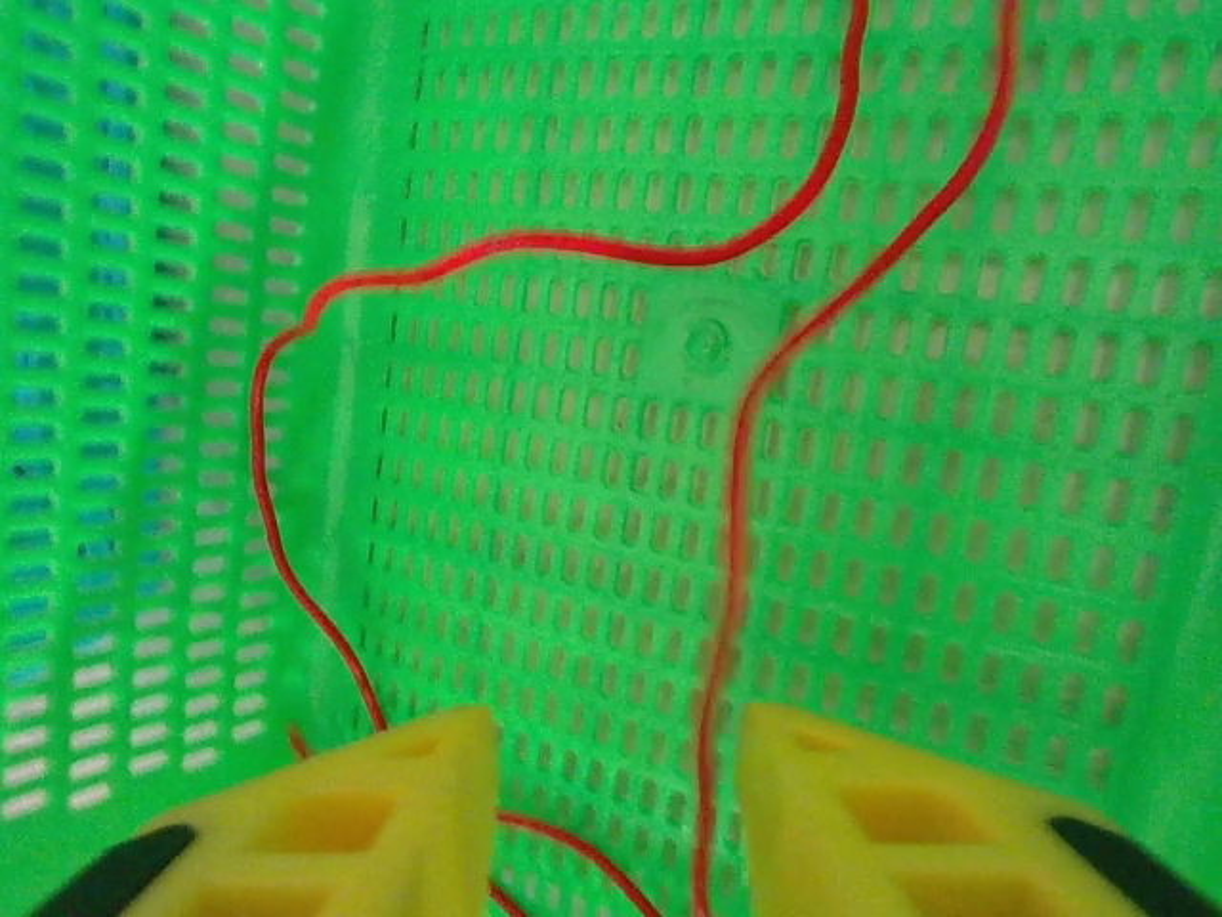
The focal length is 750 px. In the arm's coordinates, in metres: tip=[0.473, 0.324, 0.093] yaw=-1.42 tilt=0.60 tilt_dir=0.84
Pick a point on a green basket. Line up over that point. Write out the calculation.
Green basket: pixel (986, 587)
Going straight down, the gripper lands at: (743, 627)
Gap right in the image ≈ 0.045 m
Gap up in the image ≈ 0.011 m
Image right, in the arm's axes = (cos(yaw), sin(yaw)) = (cos(-1.42), sin(-1.42)) = (0.150, -0.989)
Image up, in the arm's axes = (-sin(yaw), cos(yaw)) = (0.989, 0.150)
Move = gap right × image right + gap up × image up = 0.045 × (0.150, -0.989) + 0.011 × (0.989, 0.150) = (0.018, -0.043) m
Target = tip + move = (0.473, 0.324) + (0.018, -0.043) = (0.491, 0.281) m
Distance to move = √(0.018² + (-0.043)²) = 0.047 m
Lined up before the move (within 0.02 m)? 0.047 ≥ 0.02, so no
